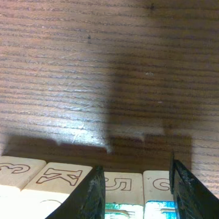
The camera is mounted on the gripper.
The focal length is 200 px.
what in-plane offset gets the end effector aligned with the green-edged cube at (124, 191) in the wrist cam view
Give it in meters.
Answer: left by 0.004 / down by 0.011
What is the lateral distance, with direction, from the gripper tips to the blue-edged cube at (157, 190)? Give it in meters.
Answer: right by 0.013
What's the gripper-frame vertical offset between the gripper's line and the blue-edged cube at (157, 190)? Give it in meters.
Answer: down by 0.010
